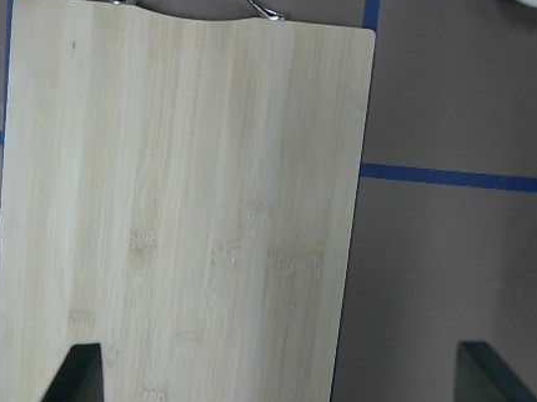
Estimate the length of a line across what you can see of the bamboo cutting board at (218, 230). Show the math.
True size ~ 24.2 cm
Edges: (1, 207), (349, 244)
Size in the image = sqrt((349 - 1)**2 + (244 - 207)**2) = 350 px
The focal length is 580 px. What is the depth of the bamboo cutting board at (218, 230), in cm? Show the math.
Distance = focal length * true size / size in the image = 580 * 24.2 / 350 = 40.1 cm
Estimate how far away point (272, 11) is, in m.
0.389
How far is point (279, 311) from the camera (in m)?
0.405
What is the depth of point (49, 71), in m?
0.392
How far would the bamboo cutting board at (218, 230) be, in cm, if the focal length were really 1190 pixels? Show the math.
Distance = focal length * true size / size in the image = 1190 * 24.2 / 350 = 82.3 cm
